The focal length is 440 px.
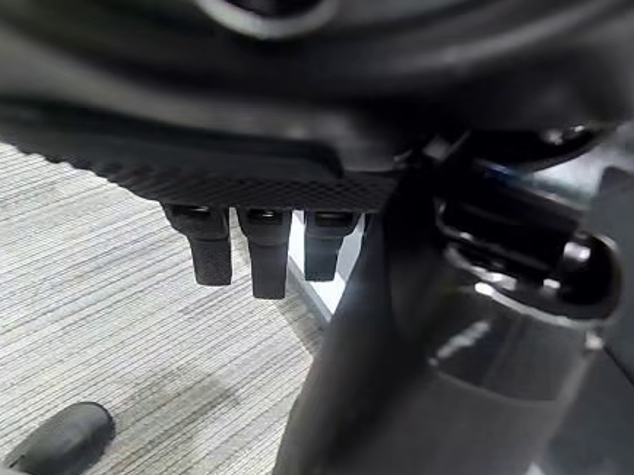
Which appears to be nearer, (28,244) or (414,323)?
(414,323)

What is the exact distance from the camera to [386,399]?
62 millimetres

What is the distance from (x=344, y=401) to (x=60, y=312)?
0.61 meters

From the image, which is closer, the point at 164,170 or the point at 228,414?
the point at 164,170

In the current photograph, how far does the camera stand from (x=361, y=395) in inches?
2.53

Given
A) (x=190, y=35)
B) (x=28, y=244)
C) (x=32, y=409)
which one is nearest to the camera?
(x=190, y=35)

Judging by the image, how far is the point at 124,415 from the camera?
536 mm

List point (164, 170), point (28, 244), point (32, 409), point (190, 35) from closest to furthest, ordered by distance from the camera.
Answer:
point (190, 35), point (164, 170), point (32, 409), point (28, 244)

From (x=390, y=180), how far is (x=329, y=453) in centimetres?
4.5

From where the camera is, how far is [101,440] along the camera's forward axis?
0.51m

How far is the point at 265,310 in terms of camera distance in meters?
0.65

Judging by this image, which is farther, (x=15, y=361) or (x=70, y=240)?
(x=70, y=240)

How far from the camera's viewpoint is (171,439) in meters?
0.54

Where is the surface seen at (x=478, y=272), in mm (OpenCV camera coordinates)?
(21, 5, 58)

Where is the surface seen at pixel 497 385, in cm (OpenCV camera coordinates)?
(2.4, 1.9, 5.7)

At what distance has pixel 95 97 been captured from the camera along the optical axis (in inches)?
2.23

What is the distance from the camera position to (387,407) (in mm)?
62

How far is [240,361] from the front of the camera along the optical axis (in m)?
0.60

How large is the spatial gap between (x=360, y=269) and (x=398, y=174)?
0.02m

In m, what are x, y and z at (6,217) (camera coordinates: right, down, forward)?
(-0.416, -0.025, 0.611)

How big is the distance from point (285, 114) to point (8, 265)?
659mm

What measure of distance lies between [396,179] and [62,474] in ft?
1.88

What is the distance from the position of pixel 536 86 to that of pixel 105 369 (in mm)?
609
